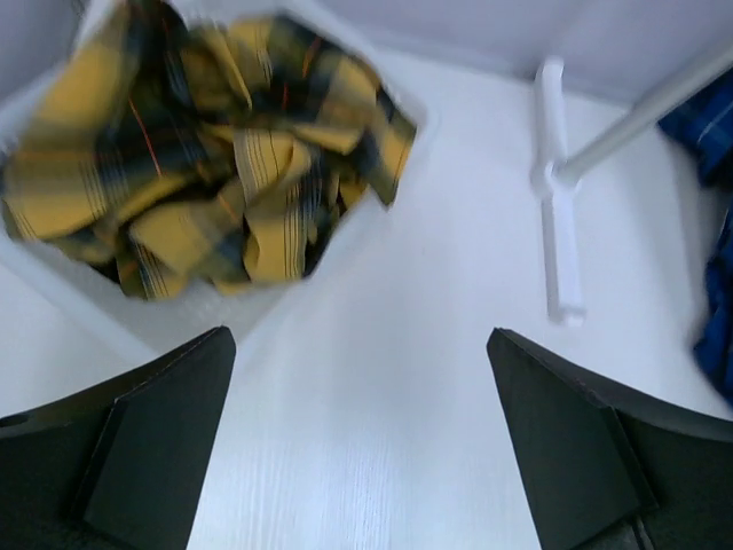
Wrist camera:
[INFO] depth margin the point at <406, 30> over the point at <154, 487>: 48.6 centimetres.
[INFO] estimated depth of the point at <477, 441>: 44.6 centimetres.
[INFO] larger camera distance the point at <293, 224> or the point at <501, 414>: The point at <501, 414>.
